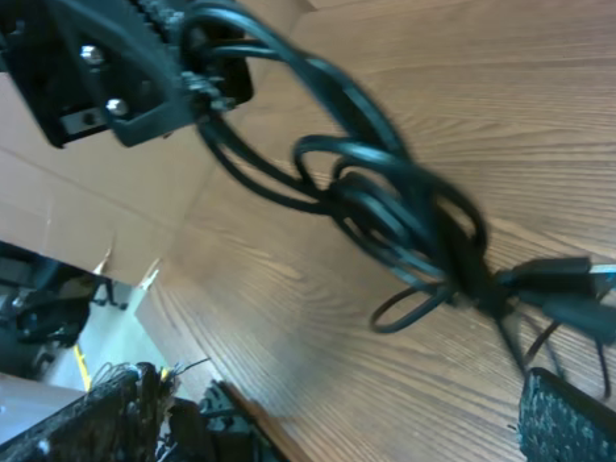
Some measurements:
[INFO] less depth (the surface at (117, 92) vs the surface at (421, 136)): The surface at (117, 92).
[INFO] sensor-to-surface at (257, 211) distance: 31.8 in.
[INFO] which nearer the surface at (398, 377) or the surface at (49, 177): The surface at (398, 377).
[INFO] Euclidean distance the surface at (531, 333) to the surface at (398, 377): 6.0 in.
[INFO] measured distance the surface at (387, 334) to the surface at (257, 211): 15.5 in.
